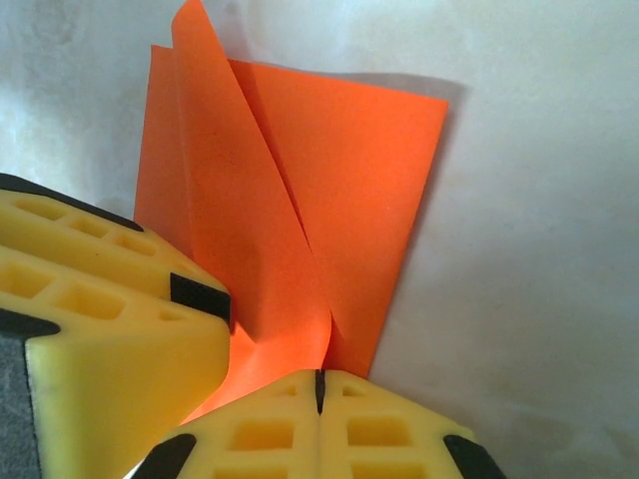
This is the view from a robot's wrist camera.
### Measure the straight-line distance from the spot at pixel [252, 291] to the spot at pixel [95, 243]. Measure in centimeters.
3.8 centimeters

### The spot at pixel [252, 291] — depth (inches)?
3.9 inches

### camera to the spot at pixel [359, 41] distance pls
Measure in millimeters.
80 millimeters

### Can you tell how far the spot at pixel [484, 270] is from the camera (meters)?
0.071 meters

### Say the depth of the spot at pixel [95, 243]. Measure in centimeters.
9.1 centimeters

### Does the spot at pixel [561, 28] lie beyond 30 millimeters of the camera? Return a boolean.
true

